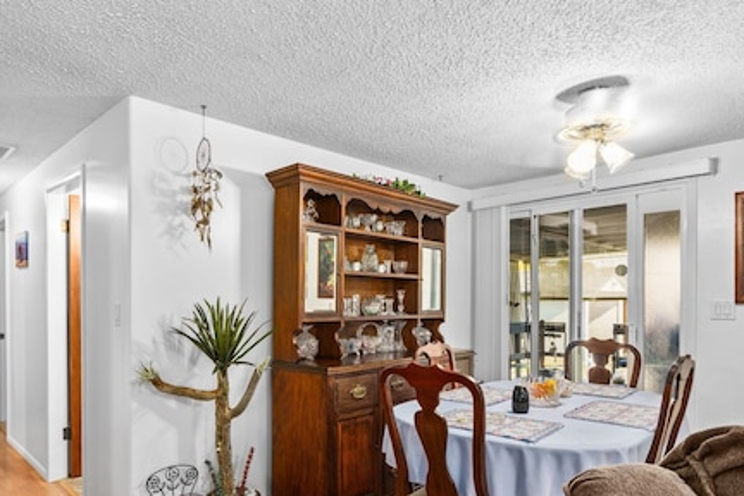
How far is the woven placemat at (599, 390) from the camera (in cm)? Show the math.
Opposite edges: (570, 389), (634, 393)
Real size: about 36.5 cm
Apparent size = sqrt((634 - 570)^2 + (393 - 389)^2) = 64 px
Focal length: about 520 px
Distance = focal length * real size / apparent size = 520 * 36.5 / 64 = 296.6 cm
